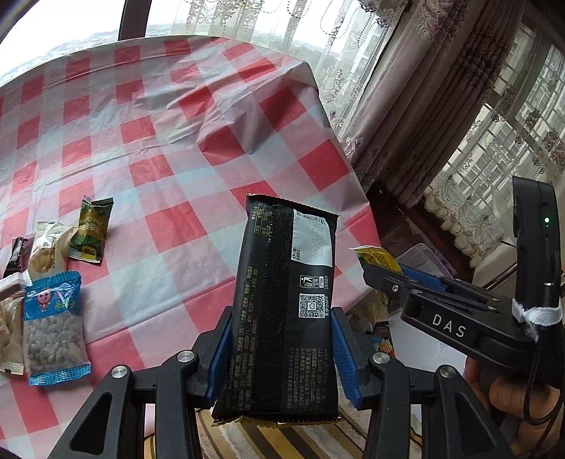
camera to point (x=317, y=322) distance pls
10.8 centimetres.
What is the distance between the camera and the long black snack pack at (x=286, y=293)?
11.2 centimetres.
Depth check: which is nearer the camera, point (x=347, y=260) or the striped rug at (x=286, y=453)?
The striped rug at (x=286, y=453).
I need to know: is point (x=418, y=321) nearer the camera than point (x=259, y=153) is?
Yes.
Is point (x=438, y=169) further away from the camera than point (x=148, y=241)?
Yes.
